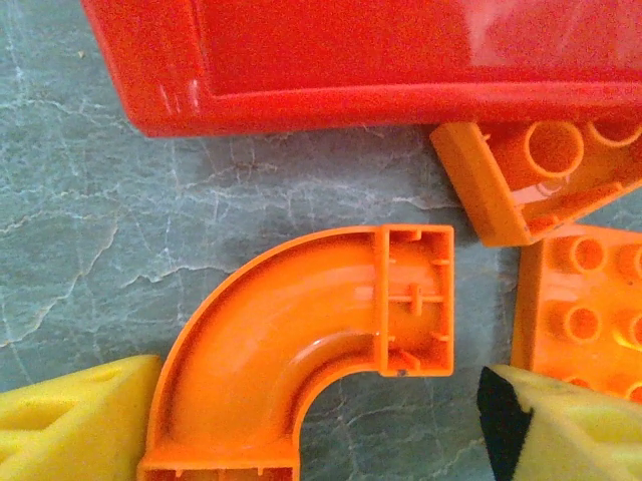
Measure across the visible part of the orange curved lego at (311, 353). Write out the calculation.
Actual span ≈ 5.7 cm
Edge pixels: (171, 353), (452, 353)
Span in pixels = 452 − 171 = 281 px
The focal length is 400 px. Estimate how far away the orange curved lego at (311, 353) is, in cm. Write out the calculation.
Distance from the camera = focal length × actual span ÷ span in pixels = 400 × 5.7 ÷ 281 = 8.1 cm
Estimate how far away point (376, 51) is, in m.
0.064
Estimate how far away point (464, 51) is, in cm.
6.6
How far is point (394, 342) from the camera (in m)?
0.083
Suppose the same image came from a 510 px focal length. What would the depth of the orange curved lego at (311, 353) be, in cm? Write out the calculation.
Distance from the camera = focal length × actual span ÷ span in pixels = 510 × 5.7 ÷ 281 = 10.3 cm
